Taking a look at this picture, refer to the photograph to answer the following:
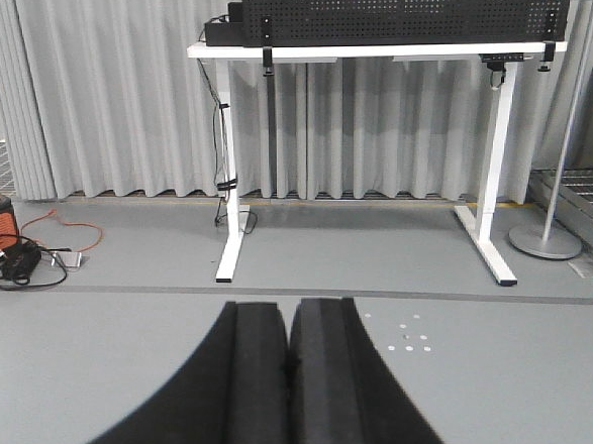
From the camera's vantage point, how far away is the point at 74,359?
4.884 ft

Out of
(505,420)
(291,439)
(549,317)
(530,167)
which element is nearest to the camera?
(291,439)

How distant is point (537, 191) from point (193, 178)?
1.70 meters

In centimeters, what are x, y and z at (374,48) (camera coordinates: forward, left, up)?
(153.2, -23.9, 53.4)

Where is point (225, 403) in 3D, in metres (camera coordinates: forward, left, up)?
(0.086, 0.012, -0.031)

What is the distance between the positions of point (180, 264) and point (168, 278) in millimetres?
100

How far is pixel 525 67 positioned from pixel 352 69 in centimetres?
76.5

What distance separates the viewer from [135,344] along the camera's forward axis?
5.059 ft

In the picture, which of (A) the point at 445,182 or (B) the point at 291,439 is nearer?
(B) the point at 291,439

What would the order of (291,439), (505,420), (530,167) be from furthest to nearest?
1. (530,167)
2. (505,420)
3. (291,439)

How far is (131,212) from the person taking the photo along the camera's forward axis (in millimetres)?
2434

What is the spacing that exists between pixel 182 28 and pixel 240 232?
97.3cm

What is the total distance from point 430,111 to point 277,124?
719 millimetres

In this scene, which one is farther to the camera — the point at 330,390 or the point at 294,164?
the point at 294,164

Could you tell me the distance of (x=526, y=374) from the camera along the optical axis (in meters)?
1.42

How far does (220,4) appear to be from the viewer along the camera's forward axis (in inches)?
86.45

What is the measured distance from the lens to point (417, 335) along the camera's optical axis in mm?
1584

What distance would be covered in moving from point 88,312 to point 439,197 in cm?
170.9

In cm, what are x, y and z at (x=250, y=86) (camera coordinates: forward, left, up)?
(233.1, 21.9, 64.0)

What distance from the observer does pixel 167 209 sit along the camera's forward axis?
2467 millimetres

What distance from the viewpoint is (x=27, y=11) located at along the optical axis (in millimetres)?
2172

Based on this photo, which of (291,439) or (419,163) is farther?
(419,163)

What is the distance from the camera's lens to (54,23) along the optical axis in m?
2.20
